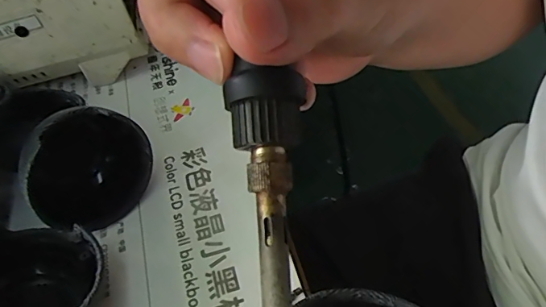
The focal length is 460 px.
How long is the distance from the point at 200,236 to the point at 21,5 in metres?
0.165

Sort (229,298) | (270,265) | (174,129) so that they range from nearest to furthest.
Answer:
(270,265) < (229,298) < (174,129)

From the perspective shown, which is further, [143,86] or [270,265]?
[143,86]

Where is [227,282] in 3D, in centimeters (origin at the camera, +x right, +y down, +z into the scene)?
(-2.1, 6.0, 21.0)

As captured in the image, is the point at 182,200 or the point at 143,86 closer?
the point at 182,200

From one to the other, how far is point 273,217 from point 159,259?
0.114 metres

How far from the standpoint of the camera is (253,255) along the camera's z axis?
0.216m

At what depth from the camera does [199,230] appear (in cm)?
22.9

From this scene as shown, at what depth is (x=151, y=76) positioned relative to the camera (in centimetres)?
31.2

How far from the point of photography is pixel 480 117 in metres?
0.445

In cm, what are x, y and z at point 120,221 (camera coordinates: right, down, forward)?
(-7.9, 3.5, 23.5)

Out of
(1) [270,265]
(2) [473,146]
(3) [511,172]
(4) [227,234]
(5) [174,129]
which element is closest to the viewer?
(1) [270,265]

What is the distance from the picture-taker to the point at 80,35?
274 millimetres

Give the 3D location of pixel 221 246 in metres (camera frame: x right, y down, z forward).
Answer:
(-0.025, 0.045, 0.223)

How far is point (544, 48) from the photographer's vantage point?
16.71 inches

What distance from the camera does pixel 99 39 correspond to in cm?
27.9

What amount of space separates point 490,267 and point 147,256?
0.776 feet

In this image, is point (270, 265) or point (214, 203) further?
point (214, 203)

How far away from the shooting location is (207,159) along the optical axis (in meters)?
0.259

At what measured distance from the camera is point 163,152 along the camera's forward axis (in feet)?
0.867

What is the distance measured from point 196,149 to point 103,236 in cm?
7.0

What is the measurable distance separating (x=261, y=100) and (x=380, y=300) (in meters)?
0.083

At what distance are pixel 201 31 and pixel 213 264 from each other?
125 mm
